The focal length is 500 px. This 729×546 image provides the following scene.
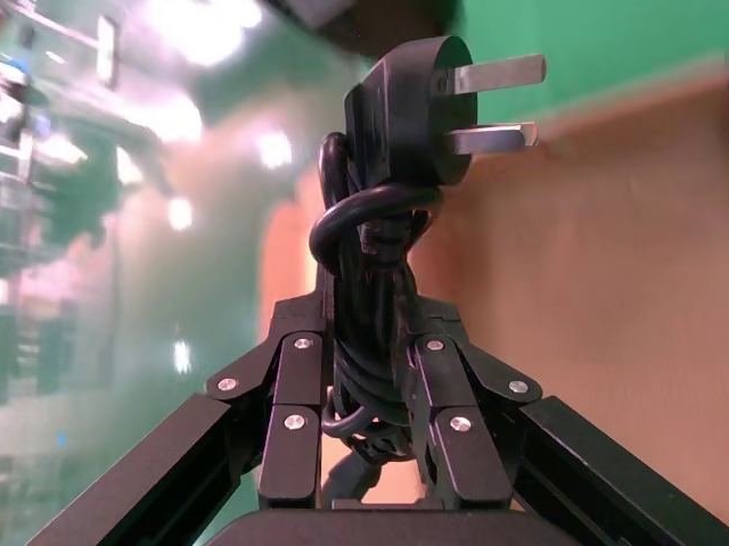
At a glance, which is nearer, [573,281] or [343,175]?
[343,175]

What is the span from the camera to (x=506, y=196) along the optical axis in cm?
33.4

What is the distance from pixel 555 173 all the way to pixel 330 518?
0.957 ft

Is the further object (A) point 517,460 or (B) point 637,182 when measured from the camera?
(B) point 637,182

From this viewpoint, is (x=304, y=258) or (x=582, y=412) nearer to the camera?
(x=582, y=412)

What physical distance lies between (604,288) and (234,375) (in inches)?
9.78

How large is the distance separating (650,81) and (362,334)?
0.831 ft

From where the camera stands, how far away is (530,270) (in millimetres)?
320

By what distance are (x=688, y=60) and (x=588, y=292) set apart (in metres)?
0.137

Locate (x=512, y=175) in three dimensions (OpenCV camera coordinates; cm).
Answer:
(9.6, -6.4, 33.3)

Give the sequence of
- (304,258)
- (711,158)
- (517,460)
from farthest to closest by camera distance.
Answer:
(304,258), (711,158), (517,460)

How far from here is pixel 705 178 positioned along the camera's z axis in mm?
269

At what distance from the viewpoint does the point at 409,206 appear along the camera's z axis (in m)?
0.123

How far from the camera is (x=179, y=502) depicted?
88 millimetres

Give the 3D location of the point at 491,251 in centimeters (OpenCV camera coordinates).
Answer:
(8.4, -1.4, 33.8)

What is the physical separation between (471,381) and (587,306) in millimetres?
210

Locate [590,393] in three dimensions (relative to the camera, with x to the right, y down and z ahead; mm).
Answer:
(130, 70, 293)

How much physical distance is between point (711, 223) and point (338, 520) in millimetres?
275

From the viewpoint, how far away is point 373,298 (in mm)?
143

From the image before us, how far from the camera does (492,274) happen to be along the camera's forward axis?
33.6cm

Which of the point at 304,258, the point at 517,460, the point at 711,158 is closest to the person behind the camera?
the point at 517,460

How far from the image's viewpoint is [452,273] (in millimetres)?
353

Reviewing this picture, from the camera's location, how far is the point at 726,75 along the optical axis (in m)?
0.268
